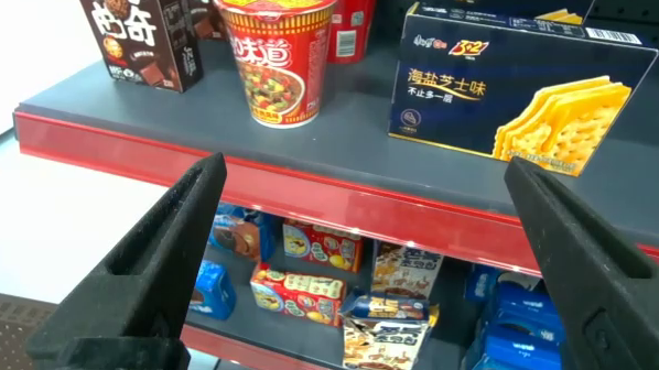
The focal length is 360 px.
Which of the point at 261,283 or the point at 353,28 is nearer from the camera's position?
the point at 353,28

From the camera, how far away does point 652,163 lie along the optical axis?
311 mm

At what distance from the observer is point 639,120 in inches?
14.19

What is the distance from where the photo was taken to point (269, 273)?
0.592 m

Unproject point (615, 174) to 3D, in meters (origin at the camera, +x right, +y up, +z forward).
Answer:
(0.236, 0.009, 0.297)

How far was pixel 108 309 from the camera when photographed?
0.232ft

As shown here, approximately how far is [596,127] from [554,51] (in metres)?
0.068

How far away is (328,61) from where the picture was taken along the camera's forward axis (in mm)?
420

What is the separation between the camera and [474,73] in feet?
0.864

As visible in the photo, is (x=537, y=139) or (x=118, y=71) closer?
(x=537, y=139)

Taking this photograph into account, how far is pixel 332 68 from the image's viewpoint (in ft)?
1.356

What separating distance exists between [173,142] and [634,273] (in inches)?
12.54

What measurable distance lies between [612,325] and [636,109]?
1.361 feet

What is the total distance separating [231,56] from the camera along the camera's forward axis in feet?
1.412

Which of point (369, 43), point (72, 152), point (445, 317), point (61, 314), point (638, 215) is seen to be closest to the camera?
point (61, 314)

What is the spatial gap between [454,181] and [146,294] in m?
0.246

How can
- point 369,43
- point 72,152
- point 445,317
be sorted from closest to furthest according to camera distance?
point 72,152 → point 369,43 → point 445,317

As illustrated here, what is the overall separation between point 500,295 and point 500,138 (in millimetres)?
332

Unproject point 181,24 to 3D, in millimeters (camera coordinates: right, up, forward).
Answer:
(-137, 149, 343)

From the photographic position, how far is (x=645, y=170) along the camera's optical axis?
304mm

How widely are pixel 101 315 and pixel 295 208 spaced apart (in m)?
0.233

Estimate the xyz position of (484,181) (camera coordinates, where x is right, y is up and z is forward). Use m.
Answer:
(0.120, 0.003, 0.282)
